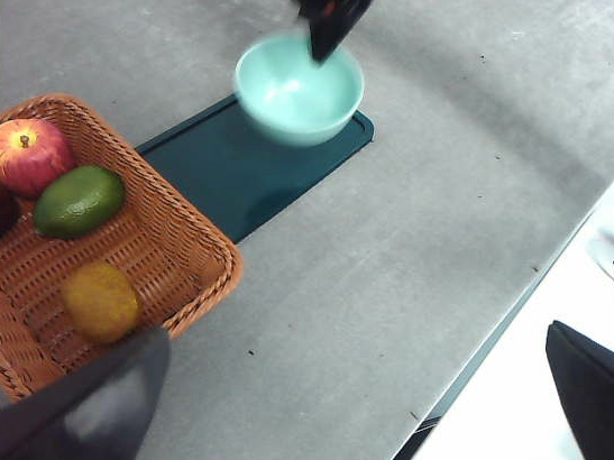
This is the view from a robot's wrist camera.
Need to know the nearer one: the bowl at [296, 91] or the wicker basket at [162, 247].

wicker basket

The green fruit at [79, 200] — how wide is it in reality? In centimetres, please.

5.5

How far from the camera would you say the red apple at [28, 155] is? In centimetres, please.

45.7

